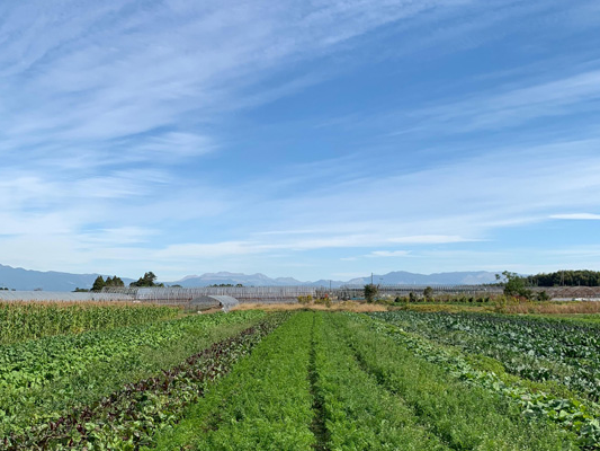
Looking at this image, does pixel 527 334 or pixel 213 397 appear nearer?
pixel 213 397

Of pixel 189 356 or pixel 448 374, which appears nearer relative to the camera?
pixel 448 374

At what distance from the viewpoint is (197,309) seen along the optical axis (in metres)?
61.4

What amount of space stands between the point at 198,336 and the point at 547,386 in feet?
59.3

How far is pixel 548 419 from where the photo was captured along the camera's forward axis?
31.5 ft

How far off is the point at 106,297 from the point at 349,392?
206ft

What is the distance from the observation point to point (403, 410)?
10.5 meters

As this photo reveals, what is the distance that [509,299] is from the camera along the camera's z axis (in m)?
60.6

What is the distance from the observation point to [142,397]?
11.0 meters

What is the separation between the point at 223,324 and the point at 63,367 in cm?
2013

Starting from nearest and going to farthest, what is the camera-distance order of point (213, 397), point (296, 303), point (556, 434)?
point (556, 434) < point (213, 397) < point (296, 303)

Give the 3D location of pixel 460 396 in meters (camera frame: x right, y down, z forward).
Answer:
(3.64, 3.86, 11.23)

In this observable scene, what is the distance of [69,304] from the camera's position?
40225 millimetres

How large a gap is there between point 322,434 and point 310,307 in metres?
54.3

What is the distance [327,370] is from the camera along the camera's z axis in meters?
14.9

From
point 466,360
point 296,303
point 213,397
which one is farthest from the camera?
point 296,303

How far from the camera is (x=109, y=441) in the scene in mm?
8447

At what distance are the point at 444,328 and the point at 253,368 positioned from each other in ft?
62.5

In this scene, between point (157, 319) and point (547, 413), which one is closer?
point (547, 413)

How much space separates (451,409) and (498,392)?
2.08 metres

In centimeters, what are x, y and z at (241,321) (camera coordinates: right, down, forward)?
(-450, 741, 3815)

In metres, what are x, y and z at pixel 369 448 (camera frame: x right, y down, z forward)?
(1.17, 3.75, 8.37)

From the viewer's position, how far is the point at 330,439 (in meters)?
9.64
